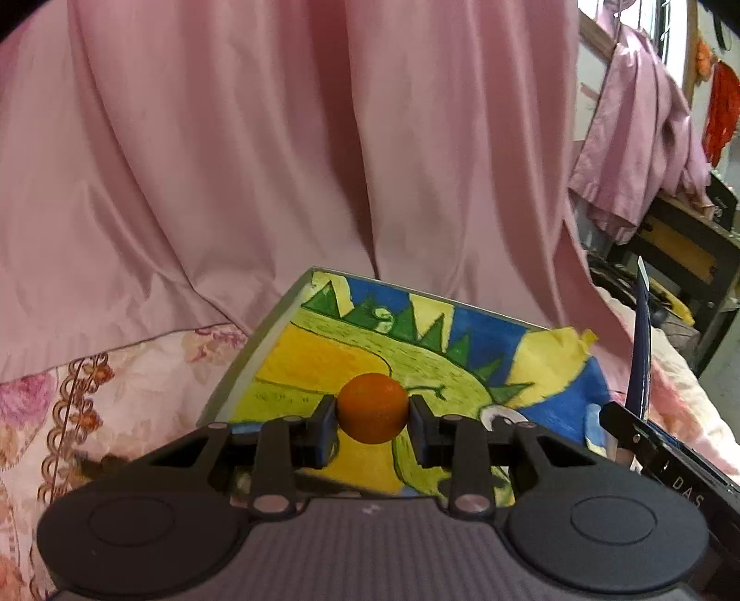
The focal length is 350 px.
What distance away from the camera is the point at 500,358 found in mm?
377

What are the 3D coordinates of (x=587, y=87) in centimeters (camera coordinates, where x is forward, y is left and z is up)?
(47.0, -43.8, 47.6)

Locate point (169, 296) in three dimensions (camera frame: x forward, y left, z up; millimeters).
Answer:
(336, 227, 28)

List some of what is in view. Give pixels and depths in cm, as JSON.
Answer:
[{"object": "pink satin curtain", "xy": [278, 153], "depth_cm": 33.2}, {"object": "stick pack", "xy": [642, 352], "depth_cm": 17.7}, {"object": "small orange fruit", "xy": [373, 407], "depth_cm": 13.6}, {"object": "grey tray", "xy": [245, 370], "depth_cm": 27.2}]

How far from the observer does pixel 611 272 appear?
536mm

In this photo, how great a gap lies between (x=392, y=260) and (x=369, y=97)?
0.684ft

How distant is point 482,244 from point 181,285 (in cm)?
37.6

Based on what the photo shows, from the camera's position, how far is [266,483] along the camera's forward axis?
6.5cm

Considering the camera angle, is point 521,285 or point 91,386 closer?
point 91,386

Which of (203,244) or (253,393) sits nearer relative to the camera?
(253,393)

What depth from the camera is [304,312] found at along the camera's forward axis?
0.377 metres

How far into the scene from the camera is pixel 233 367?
25.1cm

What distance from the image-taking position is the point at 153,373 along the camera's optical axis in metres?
0.255

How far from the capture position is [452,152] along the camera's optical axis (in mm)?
348

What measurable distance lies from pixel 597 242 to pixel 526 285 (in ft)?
1.625

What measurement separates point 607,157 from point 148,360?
855mm

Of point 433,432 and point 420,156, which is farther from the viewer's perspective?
point 420,156

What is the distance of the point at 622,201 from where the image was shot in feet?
1.747
